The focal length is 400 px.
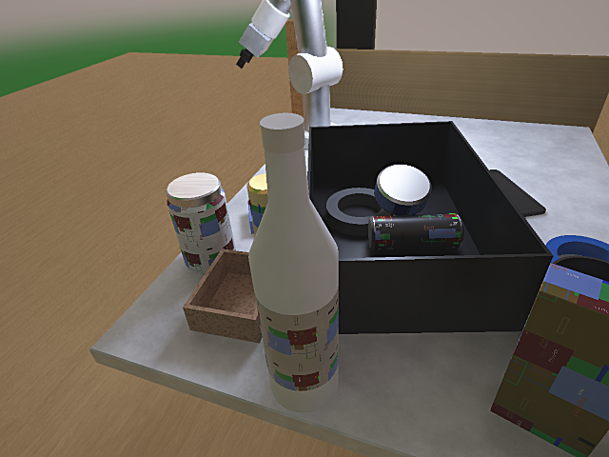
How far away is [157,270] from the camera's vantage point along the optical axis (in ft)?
5.992

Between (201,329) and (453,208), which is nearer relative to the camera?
(201,329)

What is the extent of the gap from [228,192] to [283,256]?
2123 millimetres

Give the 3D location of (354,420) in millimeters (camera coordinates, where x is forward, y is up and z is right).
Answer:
(407, -196, 51)

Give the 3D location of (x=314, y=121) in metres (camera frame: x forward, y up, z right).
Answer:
(0.906, 0.244, 0.023)

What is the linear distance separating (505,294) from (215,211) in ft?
1.228

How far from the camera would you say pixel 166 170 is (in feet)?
8.669

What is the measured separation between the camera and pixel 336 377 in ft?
1.371

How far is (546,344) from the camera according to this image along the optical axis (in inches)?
12.83

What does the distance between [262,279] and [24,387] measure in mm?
1493

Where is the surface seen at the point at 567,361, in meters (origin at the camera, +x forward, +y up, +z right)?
(0.322, -0.108, 0.213)

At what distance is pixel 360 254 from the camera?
0.613 m

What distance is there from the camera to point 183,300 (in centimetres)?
55.7

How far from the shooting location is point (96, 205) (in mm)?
2329

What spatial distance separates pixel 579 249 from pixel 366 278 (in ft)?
1.209

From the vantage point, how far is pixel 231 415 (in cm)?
124.8

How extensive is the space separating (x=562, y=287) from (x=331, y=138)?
1.661ft

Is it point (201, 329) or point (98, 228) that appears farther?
point (98, 228)

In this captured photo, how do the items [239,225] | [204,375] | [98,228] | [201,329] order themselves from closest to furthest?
1. [204,375]
2. [201,329]
3. [239,225]
4. [98,228]

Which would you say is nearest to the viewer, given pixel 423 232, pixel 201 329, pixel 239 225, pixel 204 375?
pixel 204 375

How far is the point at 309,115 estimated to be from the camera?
0.903 m

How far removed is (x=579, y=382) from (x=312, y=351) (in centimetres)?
22.1
